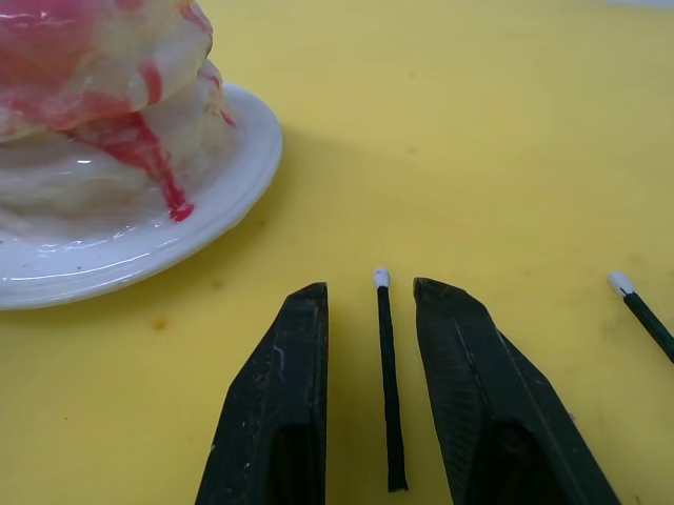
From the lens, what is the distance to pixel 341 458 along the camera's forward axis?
8.5cm

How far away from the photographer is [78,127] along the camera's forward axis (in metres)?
0.096

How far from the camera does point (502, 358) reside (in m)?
0.069

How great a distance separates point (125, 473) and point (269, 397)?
4.6cm

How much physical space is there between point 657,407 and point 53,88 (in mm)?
154

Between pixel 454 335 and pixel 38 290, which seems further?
pixel 38 290

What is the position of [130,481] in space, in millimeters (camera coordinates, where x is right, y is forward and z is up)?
(-43, 83, -48)

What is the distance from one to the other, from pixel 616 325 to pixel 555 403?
58 millimetres

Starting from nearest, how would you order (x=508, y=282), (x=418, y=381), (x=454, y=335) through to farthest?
(x=454, y=335) → (x=418, y=381) → (x=508, y=282)

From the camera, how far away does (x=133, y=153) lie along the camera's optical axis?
105mm

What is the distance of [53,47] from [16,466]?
89 mm

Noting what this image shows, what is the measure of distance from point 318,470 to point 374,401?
0.030 m

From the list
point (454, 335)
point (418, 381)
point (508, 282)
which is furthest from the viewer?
point (508, 282)

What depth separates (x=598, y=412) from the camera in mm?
91

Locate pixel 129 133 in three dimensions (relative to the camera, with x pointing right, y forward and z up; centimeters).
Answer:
(-5.3, 10.2, 3.0)

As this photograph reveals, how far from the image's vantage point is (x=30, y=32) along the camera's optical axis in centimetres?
8.2

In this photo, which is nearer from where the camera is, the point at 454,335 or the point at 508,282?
the point at 454,335

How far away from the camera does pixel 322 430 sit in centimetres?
6.9

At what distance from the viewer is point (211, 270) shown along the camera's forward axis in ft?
0.403

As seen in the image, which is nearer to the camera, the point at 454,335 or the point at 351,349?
the point at 454,335

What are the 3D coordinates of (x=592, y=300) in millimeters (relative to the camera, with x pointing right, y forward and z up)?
(70, 112, -14)

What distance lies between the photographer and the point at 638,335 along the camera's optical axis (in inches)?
4.11

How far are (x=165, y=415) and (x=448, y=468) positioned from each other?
0.204 feet
